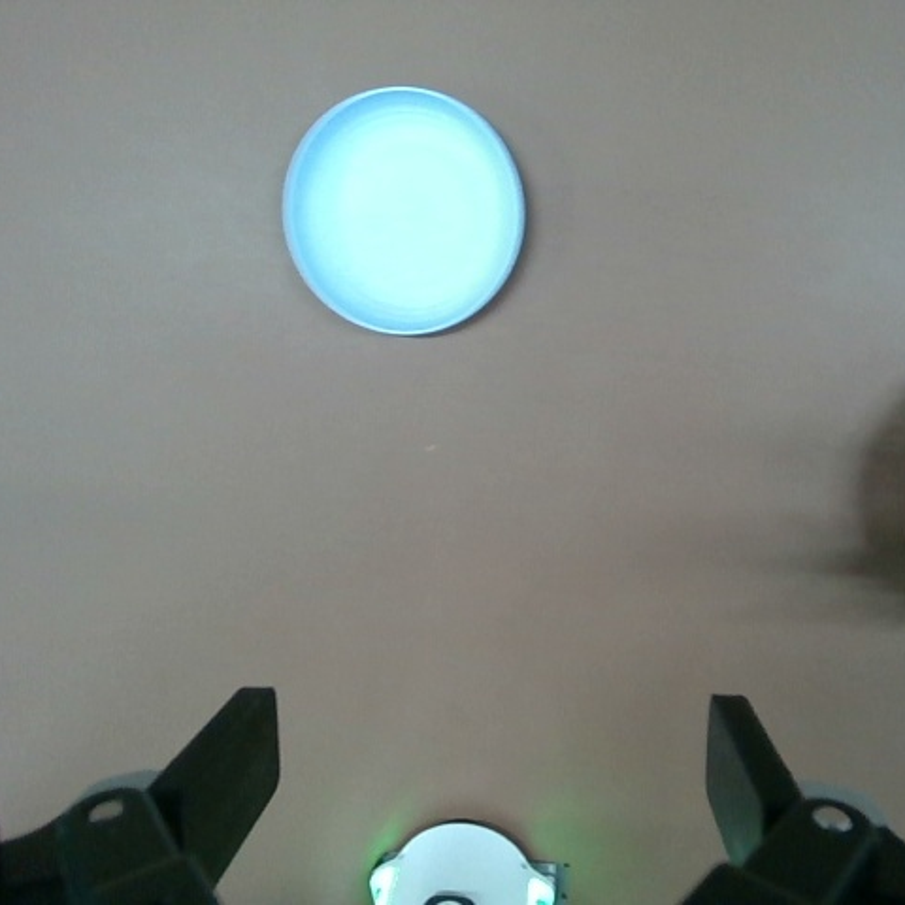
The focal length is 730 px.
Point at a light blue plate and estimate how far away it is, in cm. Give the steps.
Position in the image: (402, 197)
Edge pixels: (403, 87), (403, 332)
Apparent span = 332 - 87 = 245 px
True span ≈ 19.9 cm
Distance = focal length * true span / apparent span = 730 * 19.9 / 245 = 59.3 cm
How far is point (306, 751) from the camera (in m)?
0.74
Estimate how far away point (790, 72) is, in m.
0.60
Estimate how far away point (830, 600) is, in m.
0.68
